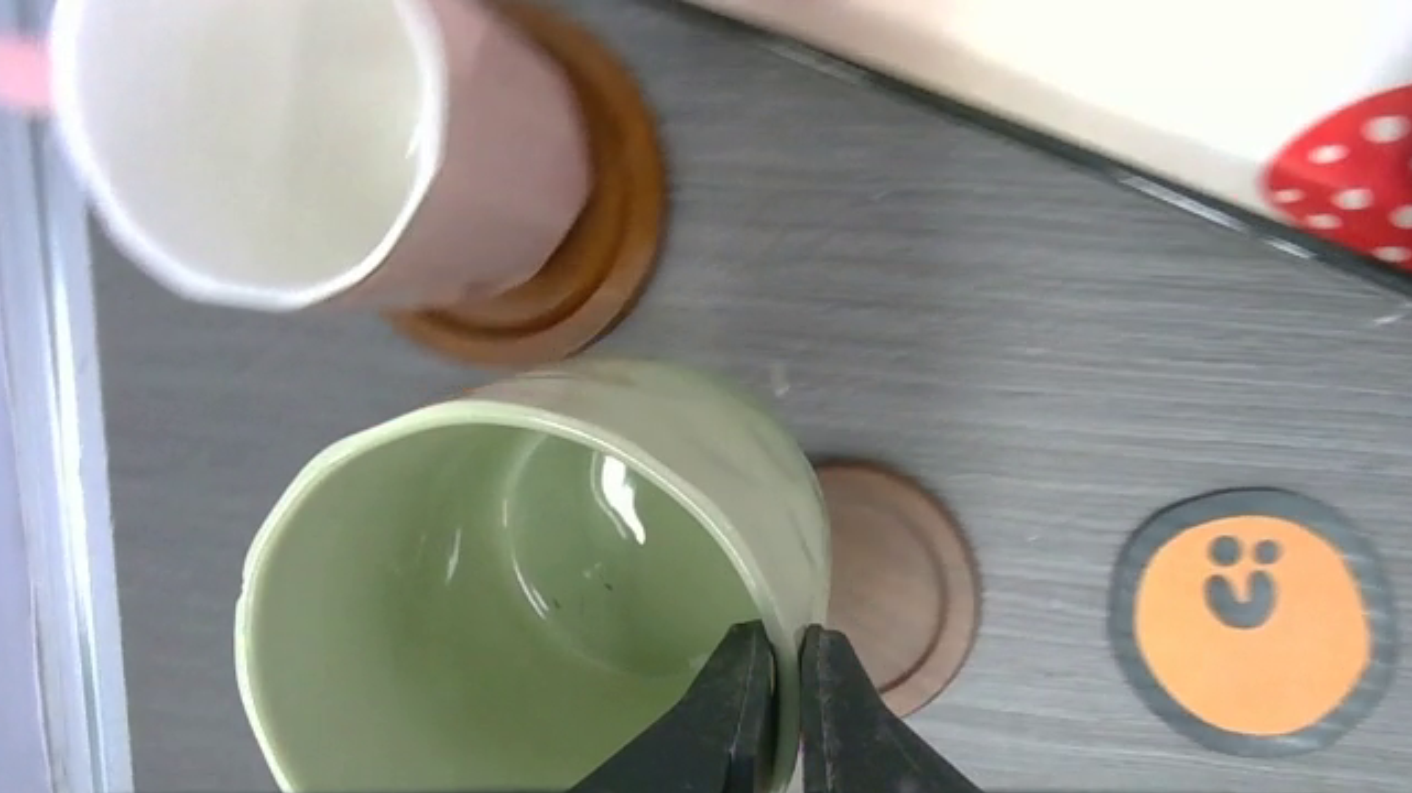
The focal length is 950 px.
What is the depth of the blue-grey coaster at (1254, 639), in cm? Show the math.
Real size ~ 8.5 cm
Edge pixels: (1111, 623), (1395, 623)
Apparent size = 1395 - 1111 = 284 px
Distance from the camera = focal length * real size / apparent size = 950 * 8.5 / 284 = 28.4 cm
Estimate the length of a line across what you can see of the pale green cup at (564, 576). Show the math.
Real size ~ 8.5 cm
Edge pixels: (246, 581), (828, 572)
Apparent size = sqrt((828 - 246)**2 + (581 - 572)**2) = 582 px
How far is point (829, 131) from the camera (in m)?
0.284
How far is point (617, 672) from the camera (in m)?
0.196
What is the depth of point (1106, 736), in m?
0.312
